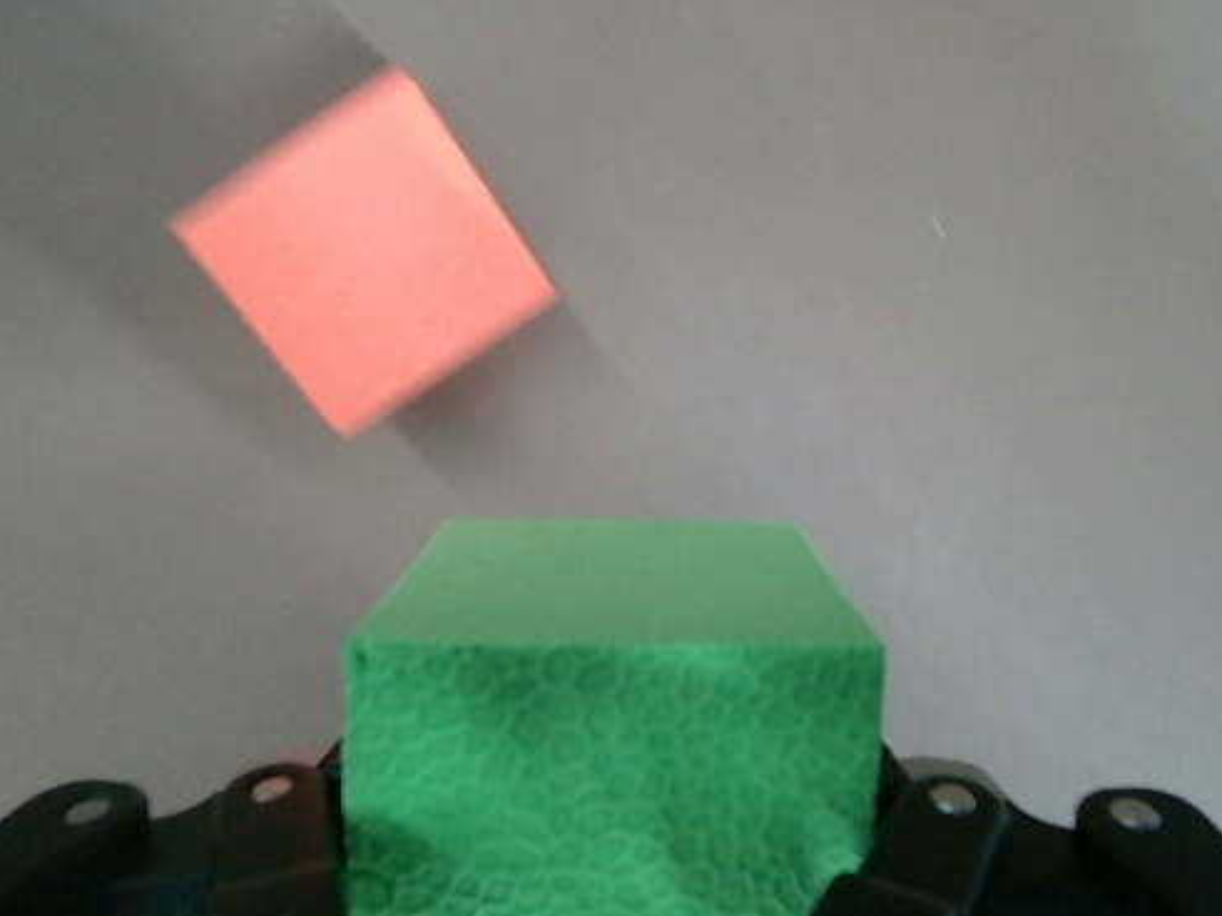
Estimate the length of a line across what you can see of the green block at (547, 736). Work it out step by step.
Actual size: about 5.7 cm
Opposite edges: (344, 736), (879, 736)
Size in the image = 879 - 344 = 535 px
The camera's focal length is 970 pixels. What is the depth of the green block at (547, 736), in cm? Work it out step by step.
Distance from the camera = focal length * actual size / size in the image = 970 * 5.7 / 535 = 10.3 cm
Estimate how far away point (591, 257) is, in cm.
28.7
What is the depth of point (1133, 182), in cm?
32.0
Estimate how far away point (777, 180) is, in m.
0.294
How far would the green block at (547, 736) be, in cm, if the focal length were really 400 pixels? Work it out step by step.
Distance from the camera = focal length * actual size / size in the image = 400 * 5.7 / 535 = 4.3 cm
